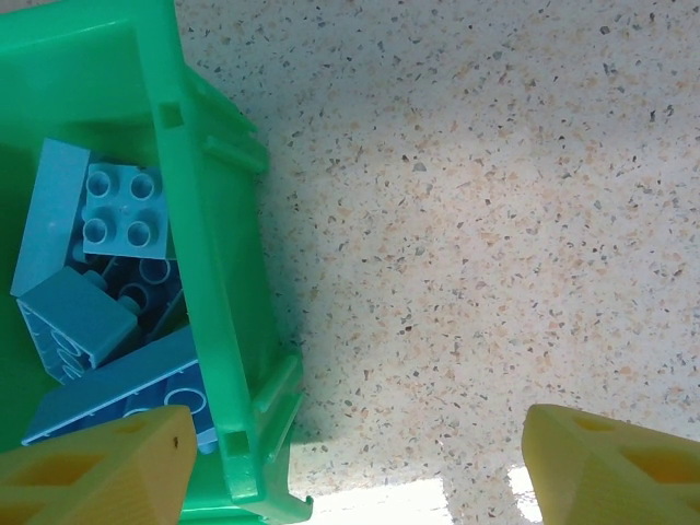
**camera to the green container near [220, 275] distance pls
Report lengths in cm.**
11.3 cm

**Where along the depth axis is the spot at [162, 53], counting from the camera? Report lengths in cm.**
10.9 cm

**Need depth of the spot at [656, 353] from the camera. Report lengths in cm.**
17.7 cm

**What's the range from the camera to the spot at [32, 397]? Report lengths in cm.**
17.2 cm

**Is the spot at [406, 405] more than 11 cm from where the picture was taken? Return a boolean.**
true

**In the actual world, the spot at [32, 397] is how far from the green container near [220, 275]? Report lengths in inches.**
4.8 in

